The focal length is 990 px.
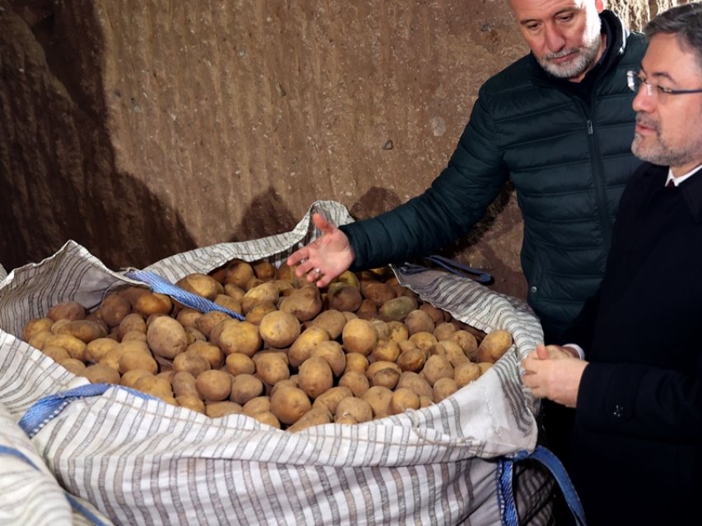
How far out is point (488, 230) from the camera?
110 inches

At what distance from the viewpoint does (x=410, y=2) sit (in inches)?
107

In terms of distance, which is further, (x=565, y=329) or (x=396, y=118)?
(x=396, y=118)

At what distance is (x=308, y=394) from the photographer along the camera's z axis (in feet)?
6.90

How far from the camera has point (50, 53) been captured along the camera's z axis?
10.7ft

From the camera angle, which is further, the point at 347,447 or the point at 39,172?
the point at 39,172

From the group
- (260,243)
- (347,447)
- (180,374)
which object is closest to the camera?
(347,447)

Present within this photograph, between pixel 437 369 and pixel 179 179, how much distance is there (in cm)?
140

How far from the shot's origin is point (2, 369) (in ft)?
6.56

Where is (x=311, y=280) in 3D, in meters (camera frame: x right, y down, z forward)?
(-0.10, 0.04, 2.40)

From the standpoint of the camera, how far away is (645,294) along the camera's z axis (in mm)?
1759

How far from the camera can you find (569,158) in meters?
2.24

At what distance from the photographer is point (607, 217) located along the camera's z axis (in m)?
2.21

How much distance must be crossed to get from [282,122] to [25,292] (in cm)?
101

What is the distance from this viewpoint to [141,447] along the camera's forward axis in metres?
1.77

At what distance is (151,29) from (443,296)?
132cm

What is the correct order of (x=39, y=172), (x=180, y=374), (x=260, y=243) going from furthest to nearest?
(x=39, y=172)
(x=260, y=243)
(x=180, y=374)

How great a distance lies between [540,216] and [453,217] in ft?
0.82

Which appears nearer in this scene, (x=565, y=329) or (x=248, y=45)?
(x=565, y=329)

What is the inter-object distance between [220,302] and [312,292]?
22cm

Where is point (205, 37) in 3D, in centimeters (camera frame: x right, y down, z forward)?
(-45, -69, 302)

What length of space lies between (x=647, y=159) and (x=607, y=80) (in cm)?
46

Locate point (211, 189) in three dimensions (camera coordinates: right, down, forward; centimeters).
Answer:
(-45, -24, 318)
